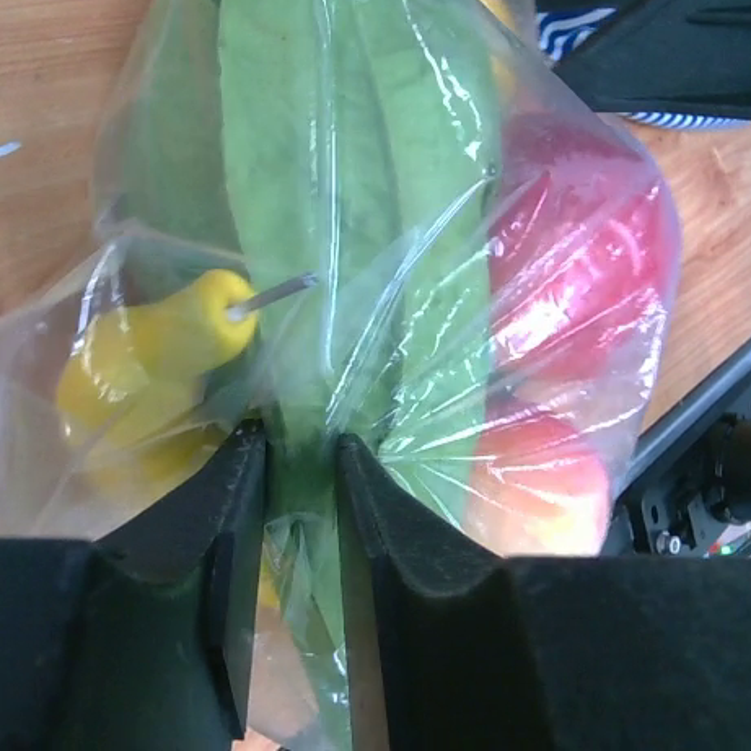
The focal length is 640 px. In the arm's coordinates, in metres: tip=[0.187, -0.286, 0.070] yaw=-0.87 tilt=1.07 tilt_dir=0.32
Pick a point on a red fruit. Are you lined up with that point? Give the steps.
Red fruit: at (584, 230)
Where the gripper would land if it went straight down: (300, 444)
Offset right in the picture ≈ 0.066 m
Offset up in the picture ≈ 0.057 m
Picture right, in the arm's axes = (cos(yaw), sin(yaw)) = (cos(-0.87), sin(-0.87)) = (0.645, -0.764)
Picture up, in the arm's axes = (-sin(yaw), cos(yaw)) = (0.764, 0.645)
Move = offset right × picture right + offset up × picture up = 0.066 × (0.645, -0.764) + 0.057 × (0.764, 0.645) = (0.086, -0.014) m
New position = tip + move = (0.187, -0.286) + (0.086, -0.014) = (0.273, -0.300) m
Length of the move = √(0.086² + (-0.014)²) = 0.087 m
Lined up (within 0.02 m)? 0.087 ≥ 0.02, so no
